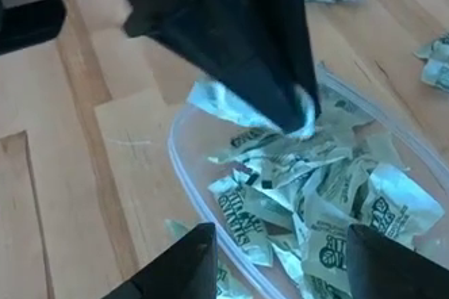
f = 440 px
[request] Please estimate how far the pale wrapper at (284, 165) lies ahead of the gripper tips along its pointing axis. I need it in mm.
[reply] 96 mm
